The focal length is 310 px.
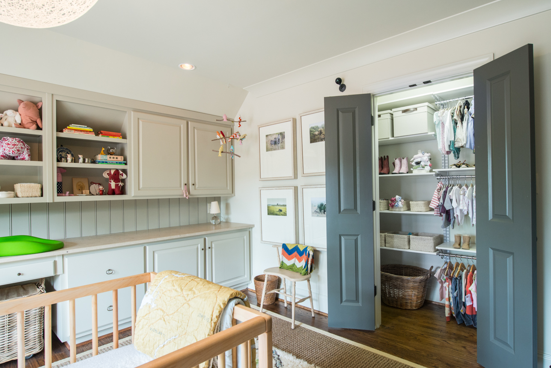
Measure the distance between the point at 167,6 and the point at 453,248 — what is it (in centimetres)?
300

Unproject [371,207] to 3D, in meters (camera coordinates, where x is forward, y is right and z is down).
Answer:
(2.53, 0.80, 0.20)

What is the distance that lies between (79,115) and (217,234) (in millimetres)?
1722

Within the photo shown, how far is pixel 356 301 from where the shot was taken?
2.58 metres

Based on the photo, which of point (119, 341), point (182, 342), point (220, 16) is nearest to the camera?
point (182, 342)

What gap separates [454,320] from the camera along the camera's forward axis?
2.74 meters

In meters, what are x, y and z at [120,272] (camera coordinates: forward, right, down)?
(2.64, -1.33, 0.76)

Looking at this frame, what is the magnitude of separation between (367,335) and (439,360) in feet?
1.83

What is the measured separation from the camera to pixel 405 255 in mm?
3451

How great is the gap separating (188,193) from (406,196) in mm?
2485

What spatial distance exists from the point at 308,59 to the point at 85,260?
2544 mm

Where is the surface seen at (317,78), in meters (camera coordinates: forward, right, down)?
(3.02, 0.42, -1.03)

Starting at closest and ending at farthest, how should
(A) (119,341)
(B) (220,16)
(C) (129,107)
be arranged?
(B) (220,16)
(A) (119,341)
(C) (129,107)

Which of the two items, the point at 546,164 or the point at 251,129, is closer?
the point at 546,164

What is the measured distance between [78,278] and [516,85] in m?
3.30

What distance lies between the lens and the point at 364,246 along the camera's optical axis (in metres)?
2.55

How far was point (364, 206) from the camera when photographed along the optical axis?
256 cm

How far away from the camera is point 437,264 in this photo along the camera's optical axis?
3215mm

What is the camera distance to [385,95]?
283 cm

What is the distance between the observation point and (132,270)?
2721 mm

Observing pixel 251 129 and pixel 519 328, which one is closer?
pixel 519 328

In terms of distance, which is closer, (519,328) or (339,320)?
(519,328)

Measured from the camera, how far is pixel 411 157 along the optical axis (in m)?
3.42
